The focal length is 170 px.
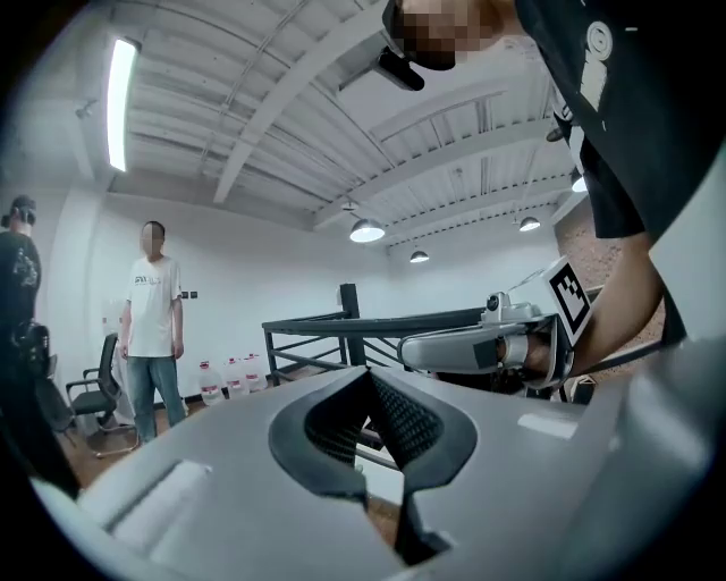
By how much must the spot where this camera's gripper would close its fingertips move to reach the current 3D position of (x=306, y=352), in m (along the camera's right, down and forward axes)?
(-0.956, 1.008, 2.627)

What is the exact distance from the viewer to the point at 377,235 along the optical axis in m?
2.293

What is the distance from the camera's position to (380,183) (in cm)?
225.4

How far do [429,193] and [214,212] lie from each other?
347.0 centimetres

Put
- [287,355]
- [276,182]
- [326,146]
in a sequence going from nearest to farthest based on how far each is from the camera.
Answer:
1. [287,355]
2. [326,146]
3. [276,182]

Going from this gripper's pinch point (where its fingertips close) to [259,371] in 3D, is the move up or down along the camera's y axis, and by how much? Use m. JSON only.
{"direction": "down", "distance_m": 1.008}

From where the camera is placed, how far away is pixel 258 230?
2299 mm

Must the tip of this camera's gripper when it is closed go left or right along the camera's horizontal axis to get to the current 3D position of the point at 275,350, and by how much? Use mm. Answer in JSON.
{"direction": "left", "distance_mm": 686}

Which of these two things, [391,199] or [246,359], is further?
[391,199]

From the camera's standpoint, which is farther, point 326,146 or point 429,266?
point 429,266

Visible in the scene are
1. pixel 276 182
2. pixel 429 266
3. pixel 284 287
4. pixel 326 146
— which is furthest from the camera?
pixel 429 266

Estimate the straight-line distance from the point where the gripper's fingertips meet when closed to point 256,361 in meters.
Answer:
2.442

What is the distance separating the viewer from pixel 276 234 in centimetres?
255.2

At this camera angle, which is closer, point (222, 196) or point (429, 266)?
point (222, 196)

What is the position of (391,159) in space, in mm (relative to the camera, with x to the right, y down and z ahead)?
(388, -1739, 1941)

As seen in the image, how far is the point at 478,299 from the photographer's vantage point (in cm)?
448.7

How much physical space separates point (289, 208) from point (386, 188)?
1.730 metres

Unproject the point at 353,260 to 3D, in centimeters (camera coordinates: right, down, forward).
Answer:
(-23.0, -72.5, 415.4)

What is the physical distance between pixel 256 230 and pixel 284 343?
178.7 cm

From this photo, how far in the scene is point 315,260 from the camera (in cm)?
320.4

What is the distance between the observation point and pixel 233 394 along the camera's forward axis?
61.04 inches

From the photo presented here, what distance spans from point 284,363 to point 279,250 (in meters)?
1.804

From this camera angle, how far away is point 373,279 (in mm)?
4870

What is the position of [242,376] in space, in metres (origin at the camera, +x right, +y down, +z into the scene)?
(-1.475, 1.058, 1.715)

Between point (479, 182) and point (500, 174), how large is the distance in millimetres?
419

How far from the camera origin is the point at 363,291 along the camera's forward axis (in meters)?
4.398

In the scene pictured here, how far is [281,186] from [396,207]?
2.172 meters
